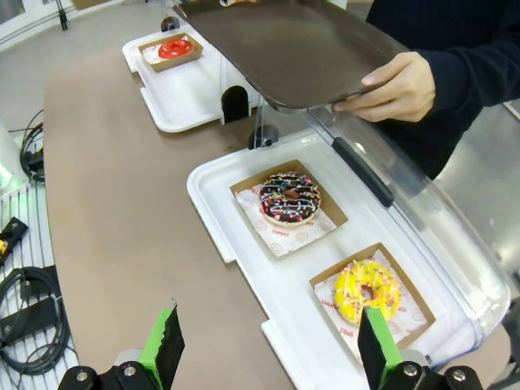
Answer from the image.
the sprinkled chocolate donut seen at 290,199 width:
3.6 inches
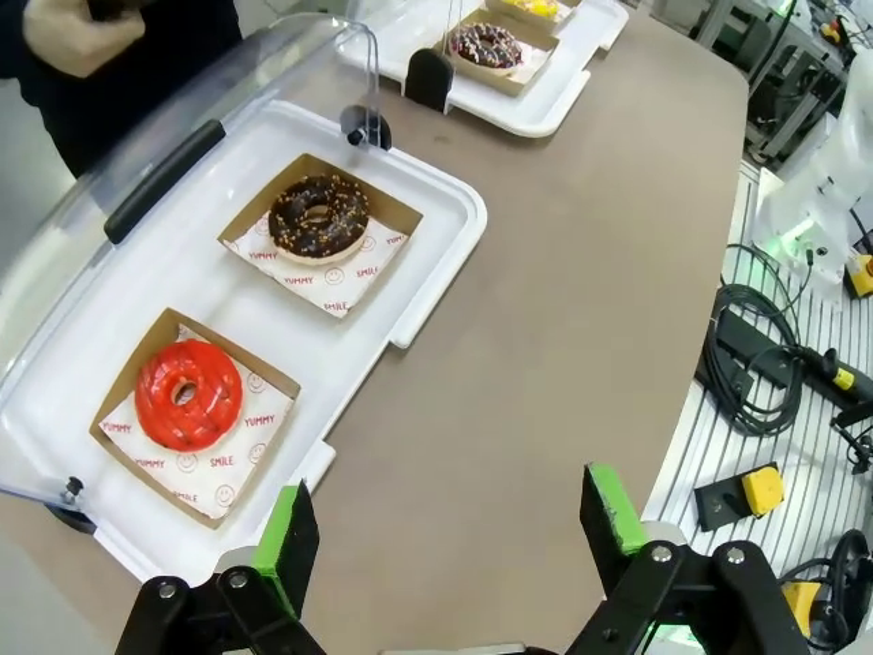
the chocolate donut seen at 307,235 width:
3.5 inches
